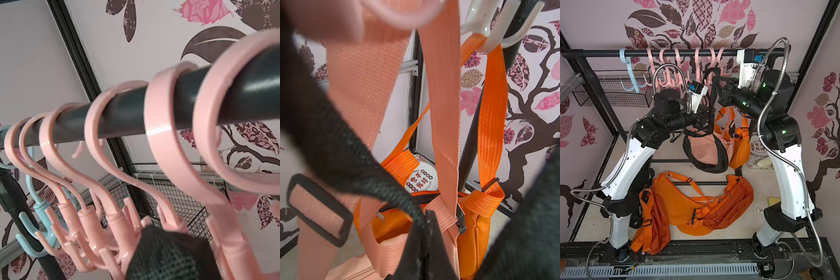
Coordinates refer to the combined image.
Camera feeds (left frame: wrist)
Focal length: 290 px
The distance from the camera to pixel (x=85, y=43) is 81.6 centimetres.
The distance from the camera to pixel (x=43, y=72) is 80.0 centimetres.
The distance from the camera to pixel (x=130, y=111) is 12.2 centimetres.
The distance from the camera to pixel (x=5, y=191) is 42.2 centimetres.
